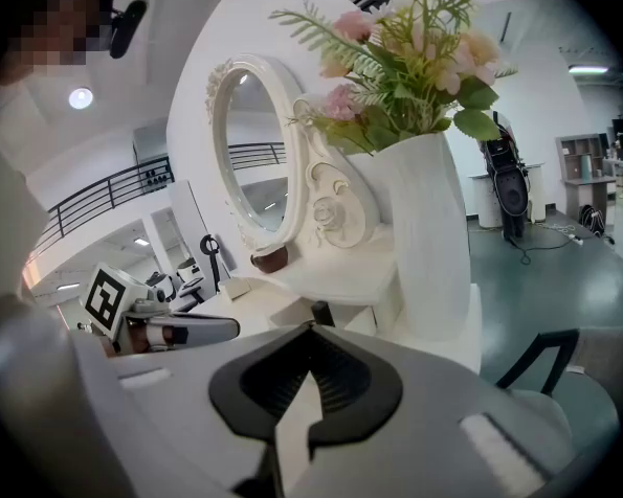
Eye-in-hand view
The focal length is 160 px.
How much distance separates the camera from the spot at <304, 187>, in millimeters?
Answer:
327 mm
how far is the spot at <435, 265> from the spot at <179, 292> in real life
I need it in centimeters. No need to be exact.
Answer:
203 cm
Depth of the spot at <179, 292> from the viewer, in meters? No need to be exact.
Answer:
1.38 m
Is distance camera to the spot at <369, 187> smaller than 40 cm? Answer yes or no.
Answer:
yes
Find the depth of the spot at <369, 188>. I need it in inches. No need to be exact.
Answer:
11 in
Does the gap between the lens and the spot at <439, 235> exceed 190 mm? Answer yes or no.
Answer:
no
